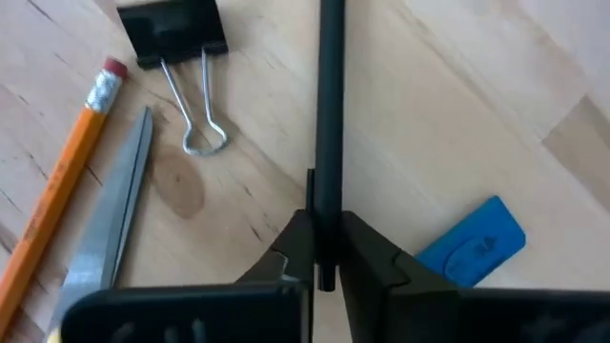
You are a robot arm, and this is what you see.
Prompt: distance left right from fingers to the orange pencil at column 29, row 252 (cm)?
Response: 10.0 left

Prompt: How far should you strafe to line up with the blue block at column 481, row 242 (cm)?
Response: 5.4 right

